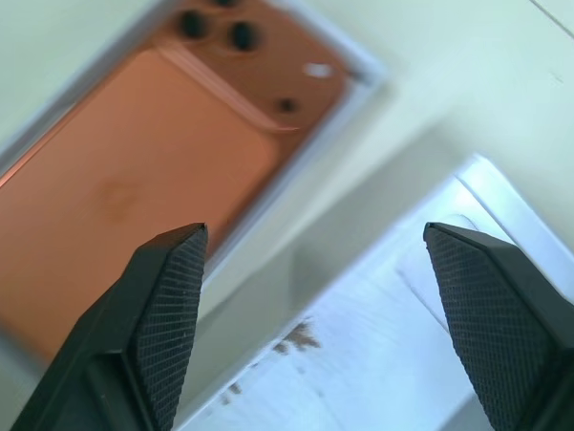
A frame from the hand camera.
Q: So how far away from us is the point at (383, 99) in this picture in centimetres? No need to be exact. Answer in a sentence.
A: The estimated depth of the point at (383, 99) from the camera is 18 centimeters.
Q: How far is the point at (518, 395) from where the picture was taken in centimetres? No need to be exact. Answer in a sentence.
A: The point at (518, 395) lies at roughly 7 centimeters from the camera.
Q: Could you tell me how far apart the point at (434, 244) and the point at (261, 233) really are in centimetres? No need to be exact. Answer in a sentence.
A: distance from the point at (434, 244) to the point at (261, 233) is roughly 8 centimeters
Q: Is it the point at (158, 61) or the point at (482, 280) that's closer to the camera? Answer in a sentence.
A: Of the point at (482, 280) and the point at (158, 61), the one nearer the lens is the point at (482, 280).
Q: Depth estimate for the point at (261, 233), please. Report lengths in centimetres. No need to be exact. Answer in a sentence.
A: The distance between the lens and the point at (261, 233) is 17 centimeters.
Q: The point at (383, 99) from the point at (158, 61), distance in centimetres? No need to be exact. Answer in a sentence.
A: The point at (158, 61) lies at a distance from the point at (383, 99) of about 10 centimeters.
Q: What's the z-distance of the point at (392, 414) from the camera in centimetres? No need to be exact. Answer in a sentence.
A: The camera is separated from the point at (392, 414) by 16 centimeters.
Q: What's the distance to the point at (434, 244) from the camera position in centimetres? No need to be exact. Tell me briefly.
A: The depth of the point at (434, 244) is 10 centimeters.
